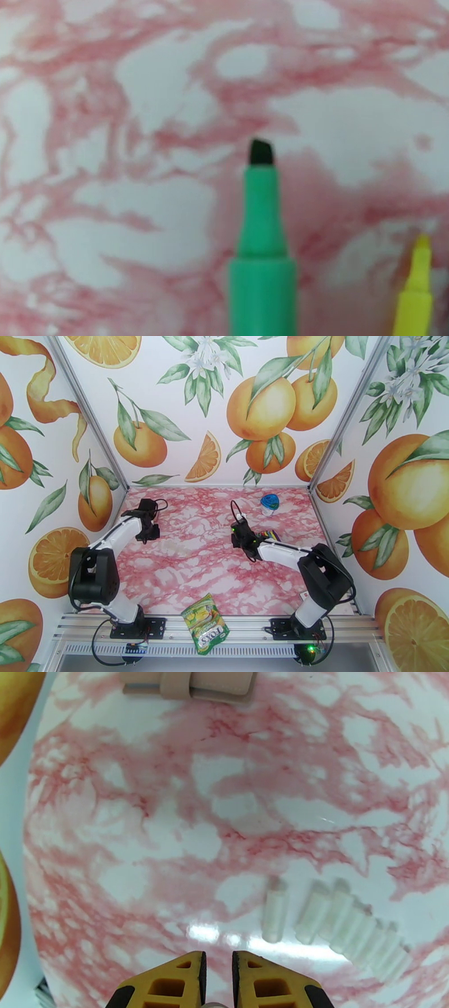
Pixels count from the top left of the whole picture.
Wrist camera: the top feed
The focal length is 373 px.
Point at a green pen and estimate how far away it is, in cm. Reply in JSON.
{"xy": [262, 288], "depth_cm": 7.3}
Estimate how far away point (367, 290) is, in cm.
15.2
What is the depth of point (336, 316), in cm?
15.0
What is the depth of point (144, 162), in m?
0.171
